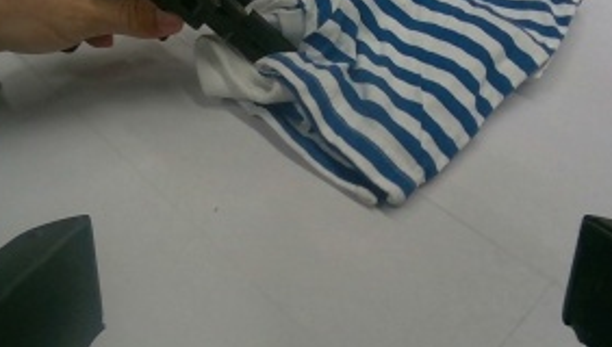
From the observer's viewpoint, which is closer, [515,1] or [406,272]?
[406,272]

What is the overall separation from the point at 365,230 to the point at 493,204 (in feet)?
0.21

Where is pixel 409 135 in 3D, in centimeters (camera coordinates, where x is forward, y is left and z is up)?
(24.6, -5.2, 1.9)

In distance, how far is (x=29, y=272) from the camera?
0.216 feet

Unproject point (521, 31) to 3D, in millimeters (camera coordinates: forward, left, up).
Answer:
(279, -123, 81)

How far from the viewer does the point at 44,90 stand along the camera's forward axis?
0.33 meters

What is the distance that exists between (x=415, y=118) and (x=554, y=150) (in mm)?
75

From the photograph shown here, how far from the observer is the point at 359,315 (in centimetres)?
20.6

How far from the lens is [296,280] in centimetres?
21.9

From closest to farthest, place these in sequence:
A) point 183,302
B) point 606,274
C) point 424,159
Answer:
1. point 606,274
2. point 183,302
3. point 424,159

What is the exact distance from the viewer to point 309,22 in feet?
0.92

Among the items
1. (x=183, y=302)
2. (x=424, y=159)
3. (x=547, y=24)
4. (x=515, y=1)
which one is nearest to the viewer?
(x=183, y=302)

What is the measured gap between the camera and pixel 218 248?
0.23 m

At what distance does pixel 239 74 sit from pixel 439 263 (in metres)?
0.15

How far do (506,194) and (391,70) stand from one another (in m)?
0.09

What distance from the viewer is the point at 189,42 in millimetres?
347

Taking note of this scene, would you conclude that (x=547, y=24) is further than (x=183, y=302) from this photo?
Yes

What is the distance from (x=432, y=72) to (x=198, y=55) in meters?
0.14

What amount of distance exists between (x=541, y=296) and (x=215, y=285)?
0.15 m

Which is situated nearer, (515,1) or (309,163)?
(309,163)

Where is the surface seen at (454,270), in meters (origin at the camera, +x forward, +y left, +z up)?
(0.216, -0.068, -0.044)

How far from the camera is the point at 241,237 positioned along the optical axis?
0.24 metres

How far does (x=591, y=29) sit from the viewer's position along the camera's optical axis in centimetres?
31.3
